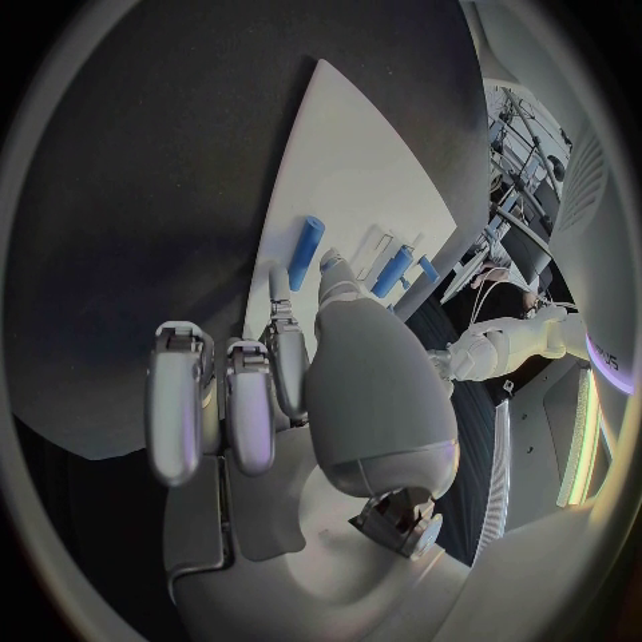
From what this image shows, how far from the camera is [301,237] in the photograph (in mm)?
121

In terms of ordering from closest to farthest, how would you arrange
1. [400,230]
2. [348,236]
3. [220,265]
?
[220,265], [348,236], [400,230]

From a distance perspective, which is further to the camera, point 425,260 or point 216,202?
point 425,260

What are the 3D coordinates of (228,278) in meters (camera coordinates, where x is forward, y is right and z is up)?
(0.124, -0.066, 0.025)

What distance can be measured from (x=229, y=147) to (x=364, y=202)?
109 millimetres

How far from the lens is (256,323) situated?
17.5 cm

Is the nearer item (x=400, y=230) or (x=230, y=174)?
(x=230, y=174)

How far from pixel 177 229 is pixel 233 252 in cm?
4.0

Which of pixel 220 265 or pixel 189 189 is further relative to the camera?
pixel 220 265

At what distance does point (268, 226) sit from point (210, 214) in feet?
0.12

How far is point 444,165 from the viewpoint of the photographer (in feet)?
0.49

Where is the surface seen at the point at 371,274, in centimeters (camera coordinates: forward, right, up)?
(20.6, 6.5, 4.3)

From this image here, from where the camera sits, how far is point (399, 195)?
0.15 m

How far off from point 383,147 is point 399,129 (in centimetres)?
2.0

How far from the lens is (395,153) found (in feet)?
0.37

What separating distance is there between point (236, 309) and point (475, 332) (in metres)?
0.49

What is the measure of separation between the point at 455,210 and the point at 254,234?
1.110 feet

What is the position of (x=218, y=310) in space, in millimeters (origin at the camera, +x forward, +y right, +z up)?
(140, -83, 6)

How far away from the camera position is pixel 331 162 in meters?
0.10

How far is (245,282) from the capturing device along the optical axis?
136mm

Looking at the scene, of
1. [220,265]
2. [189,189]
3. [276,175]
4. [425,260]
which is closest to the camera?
[189,189]

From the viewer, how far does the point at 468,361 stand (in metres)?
0.32

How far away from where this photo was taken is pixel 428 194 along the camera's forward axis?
0.565ft
